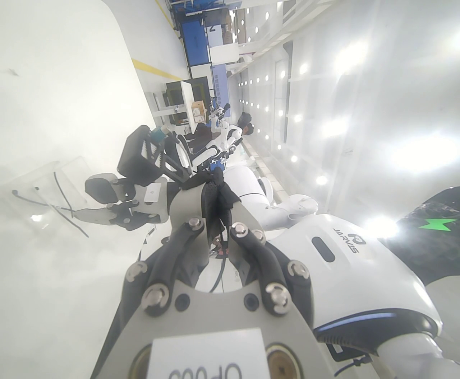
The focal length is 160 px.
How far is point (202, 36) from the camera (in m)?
4.653
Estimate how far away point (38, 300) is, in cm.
21.1
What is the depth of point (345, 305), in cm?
31.7
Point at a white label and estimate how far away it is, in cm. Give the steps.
Position in the image: (235, 354)
Edge pixels: (151, 353), (265, 353)
Span in the image = 265 - 151 = 114 px
Real span ≈ 3.4 cm
Distance = focal length · real span / span in the image = 160 · 3.4 / 114 = 4.8 cm
